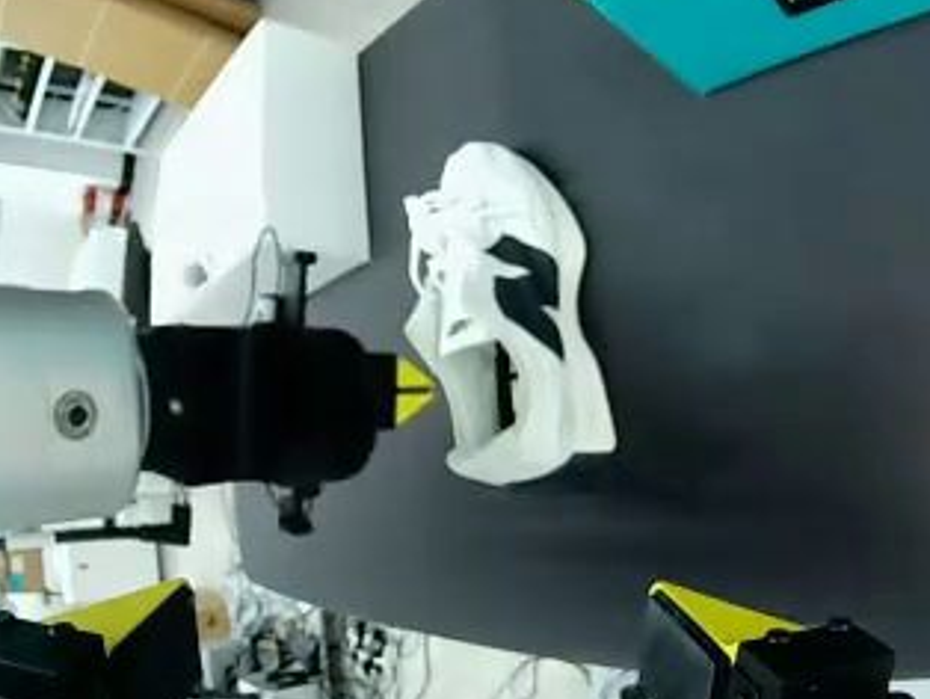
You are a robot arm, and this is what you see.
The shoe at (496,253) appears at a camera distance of 457 mm.
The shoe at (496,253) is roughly 131 mm across.
